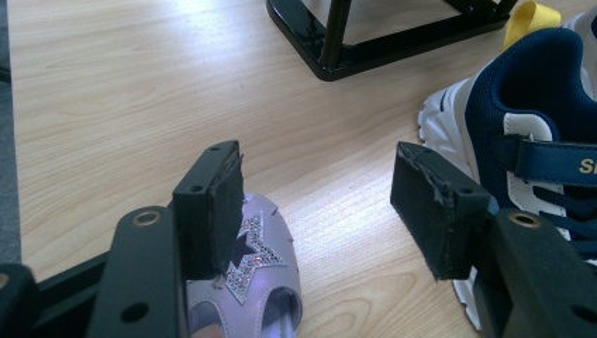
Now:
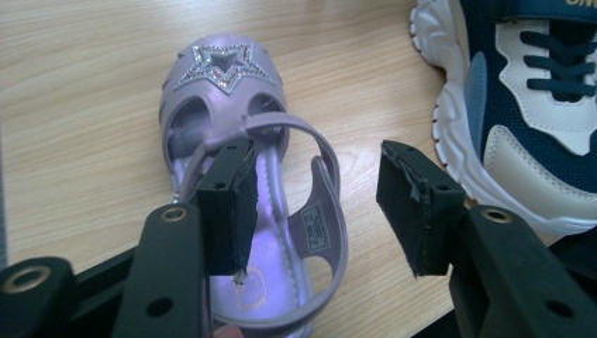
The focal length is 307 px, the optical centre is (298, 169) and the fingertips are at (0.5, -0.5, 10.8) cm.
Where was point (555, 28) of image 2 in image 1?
[569, 188]
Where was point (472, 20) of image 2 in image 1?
[481, 158]
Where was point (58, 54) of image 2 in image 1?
[78, 208]
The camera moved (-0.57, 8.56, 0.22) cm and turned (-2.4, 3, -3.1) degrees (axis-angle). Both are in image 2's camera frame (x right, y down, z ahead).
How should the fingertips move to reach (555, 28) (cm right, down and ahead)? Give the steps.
Same point in image 1: (569, 188)
Lens distortion: small
With the camera's turn undone = (569, 188) rotated by (2.4, -3, 3.1) degrees = (540, 188)
Shift in y = 188 - 28 = 160 px
Pixels from centre = 188 - 169 = 19 px
Depth = (focal length · move down - pixels from centre · move ahead) / shift = (307 · 8.56 - 19 · 0.22) / 160 = (2627.92 - 4.18) / 160 = 2623.74 / 160 = 16.4 cm
Right of the camera ≈ 13.9 cm
Down from the camera ≈ -7.6 cm
Offset = (right, down, depth) - fingertips = (13.9, -7.6, 16.4) - (0.5, -0.5, 10.8) = (13.4, -7.1, 5.6) cm
If I closed now, would that point be between the fingertips? no
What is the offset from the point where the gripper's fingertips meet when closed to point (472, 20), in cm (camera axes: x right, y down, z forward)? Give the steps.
Same point in image 1: (481, 158)
Lens distortion: small
With the camera's turn undone = (481, 158) rotated by (2.4, -3, 3.1) degrees = (461, 155)
Shift in y = 155 - 20 = 135 px
Pixels from centre = 155 - 169 = -14 px
Depth = (focal length · move down - pixels from centre · move ahead) / shift = (307 · 8.56 - (-14) · 0.22) / 135 = (2627.92 - (-3.08)) / 135 = 2631 / 135 = 19.5 cm
Right of the camera ≈ 11.2 cm
Down from the camera ≈ -9.6 cm
Offset = (right, down, depth) - fingertips = (11.2, -9.6, 19.5) - (0.5, -0.5, 10.8) = (10.7, -9.1, 8.7) cm
If I closed now, would that point be between the fingertips? no
